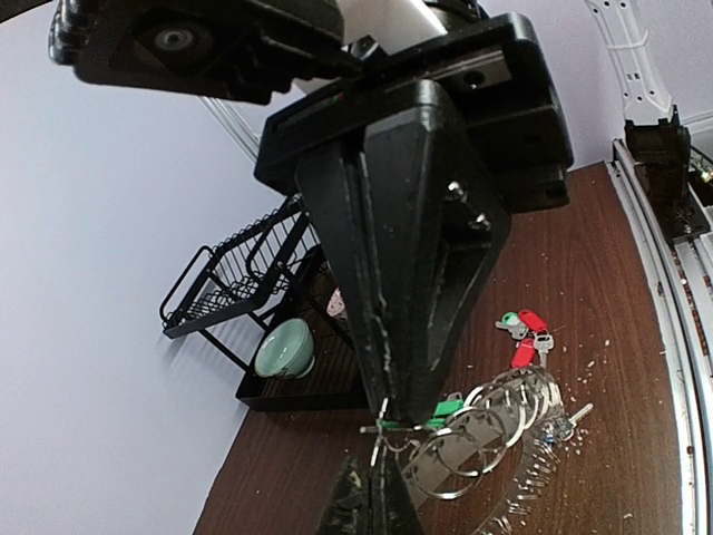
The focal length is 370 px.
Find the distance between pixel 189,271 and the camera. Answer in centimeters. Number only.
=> 64.4
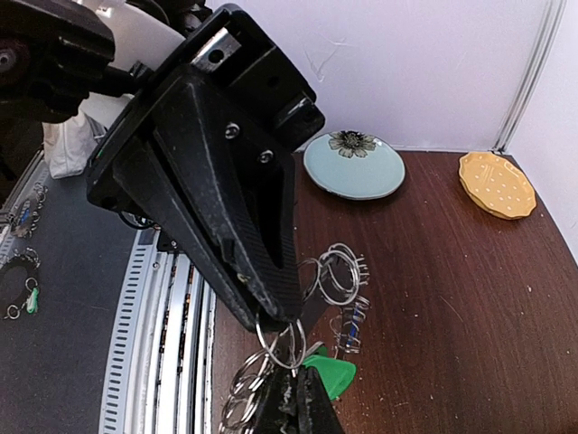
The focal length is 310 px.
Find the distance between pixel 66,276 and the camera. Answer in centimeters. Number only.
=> 42.5
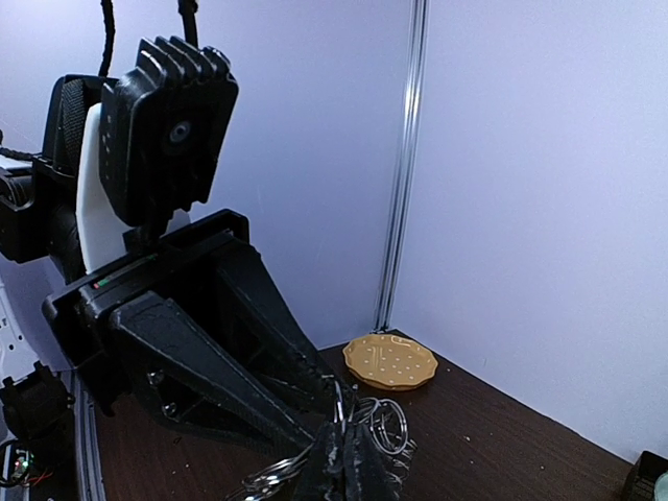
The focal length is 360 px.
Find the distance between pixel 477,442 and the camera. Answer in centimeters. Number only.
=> 49.3
